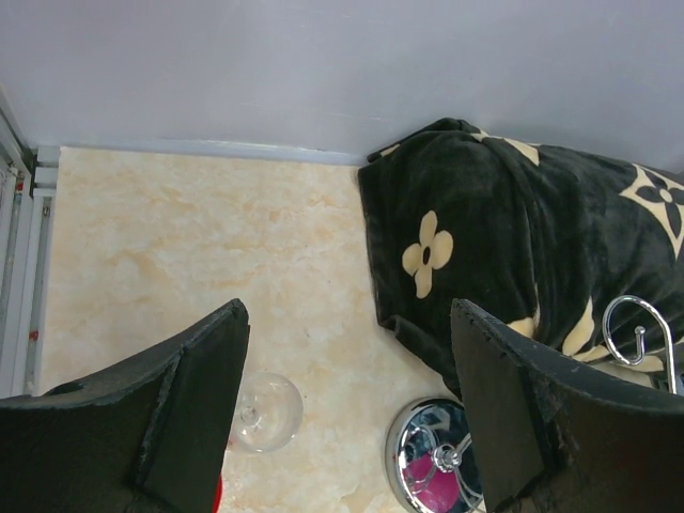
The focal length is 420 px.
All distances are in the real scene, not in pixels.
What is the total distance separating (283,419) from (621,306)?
1.433 ft

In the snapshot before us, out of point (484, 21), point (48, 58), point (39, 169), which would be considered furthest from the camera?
point (39, 169)

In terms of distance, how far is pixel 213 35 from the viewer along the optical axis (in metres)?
0.42

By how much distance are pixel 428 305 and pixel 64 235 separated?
1.464ft

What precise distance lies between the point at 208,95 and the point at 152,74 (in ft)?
0.22

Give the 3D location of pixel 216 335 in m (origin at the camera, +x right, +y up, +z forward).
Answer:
(-0.036, -0.021, 0.114)

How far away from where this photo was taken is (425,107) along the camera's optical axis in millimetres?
588

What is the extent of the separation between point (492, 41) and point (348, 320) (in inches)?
15.25

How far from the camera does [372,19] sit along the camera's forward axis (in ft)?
1.44

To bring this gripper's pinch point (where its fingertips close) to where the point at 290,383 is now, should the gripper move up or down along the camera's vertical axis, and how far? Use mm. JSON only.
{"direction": "down", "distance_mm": 134}

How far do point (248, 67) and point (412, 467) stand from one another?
508mm

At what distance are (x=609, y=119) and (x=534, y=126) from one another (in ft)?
0.43

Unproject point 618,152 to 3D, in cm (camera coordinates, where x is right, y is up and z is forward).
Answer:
(52.7, 20.4, 80.4)

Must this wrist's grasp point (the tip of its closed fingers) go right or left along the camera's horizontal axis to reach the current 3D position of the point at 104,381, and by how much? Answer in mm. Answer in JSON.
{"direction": "left", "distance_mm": 48}

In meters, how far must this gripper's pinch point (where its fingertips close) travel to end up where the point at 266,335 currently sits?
0.39

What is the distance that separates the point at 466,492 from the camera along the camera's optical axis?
51.3 centimetres

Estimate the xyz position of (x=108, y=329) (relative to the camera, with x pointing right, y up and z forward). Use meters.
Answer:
(-0.266, -0.081, 0.460)

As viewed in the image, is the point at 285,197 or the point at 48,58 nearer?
the point at 48,58

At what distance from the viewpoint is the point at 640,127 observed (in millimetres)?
728

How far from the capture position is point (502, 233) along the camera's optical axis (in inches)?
19.40

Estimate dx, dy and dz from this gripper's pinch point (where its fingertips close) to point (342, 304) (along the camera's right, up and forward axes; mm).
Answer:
(-8, -45, 419)

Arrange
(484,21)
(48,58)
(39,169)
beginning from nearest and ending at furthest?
(48,58) < (484,21) < (39,169)

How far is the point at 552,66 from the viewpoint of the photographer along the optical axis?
0.55 metres

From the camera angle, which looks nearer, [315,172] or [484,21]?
[484,21]

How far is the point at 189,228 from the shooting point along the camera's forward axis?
53.3 cm

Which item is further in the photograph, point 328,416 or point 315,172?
point 315,172

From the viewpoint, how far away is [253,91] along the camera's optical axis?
0.51 metres
